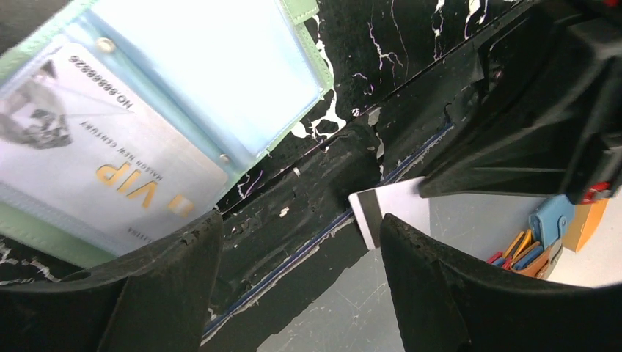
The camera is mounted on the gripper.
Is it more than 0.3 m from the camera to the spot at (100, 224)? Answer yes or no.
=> No
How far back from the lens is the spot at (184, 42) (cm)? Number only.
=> 13.1
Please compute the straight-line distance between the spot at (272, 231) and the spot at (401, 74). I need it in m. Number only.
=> 0.143
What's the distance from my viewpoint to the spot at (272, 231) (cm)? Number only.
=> 21.5
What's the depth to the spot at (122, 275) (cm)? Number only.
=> 7.4
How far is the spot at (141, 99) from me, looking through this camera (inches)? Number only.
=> 5.1
